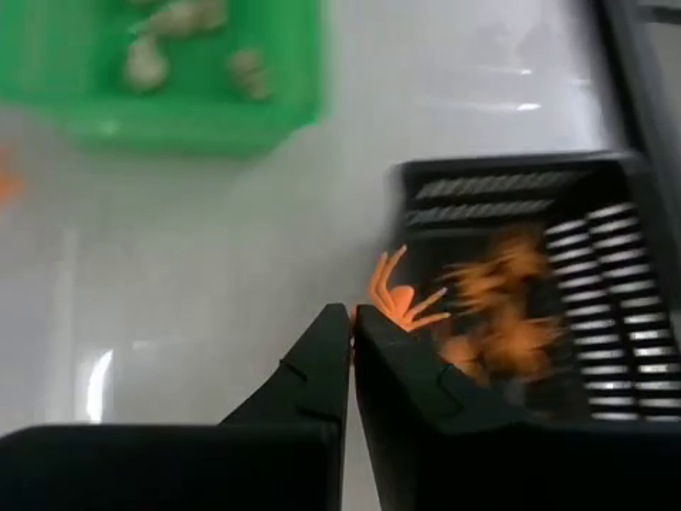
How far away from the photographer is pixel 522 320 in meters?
0.221

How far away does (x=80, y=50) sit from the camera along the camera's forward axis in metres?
0.200

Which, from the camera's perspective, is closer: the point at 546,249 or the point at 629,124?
the point at 546,249

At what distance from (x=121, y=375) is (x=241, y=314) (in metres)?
0.054

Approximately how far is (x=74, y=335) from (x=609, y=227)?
9.13 inches

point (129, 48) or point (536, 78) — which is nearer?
point (129, 48)

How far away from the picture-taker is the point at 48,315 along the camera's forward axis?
0.178 metres

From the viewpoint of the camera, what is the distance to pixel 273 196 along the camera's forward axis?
21.4 cm

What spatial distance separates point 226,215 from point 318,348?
13.8cm

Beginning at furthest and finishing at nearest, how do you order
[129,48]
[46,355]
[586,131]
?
[586,131] → [129,48] → [46,355]

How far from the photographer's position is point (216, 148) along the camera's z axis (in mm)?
209

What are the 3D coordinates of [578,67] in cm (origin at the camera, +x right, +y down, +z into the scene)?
(14.2, -11.3, 28.2)

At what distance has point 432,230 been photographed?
8.77 inches

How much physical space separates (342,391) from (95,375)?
0.491ft

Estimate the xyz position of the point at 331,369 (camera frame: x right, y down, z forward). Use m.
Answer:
(-0.002, 0.018, 0.074)

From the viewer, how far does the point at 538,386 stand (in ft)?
0.716

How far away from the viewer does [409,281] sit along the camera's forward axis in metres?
0.216
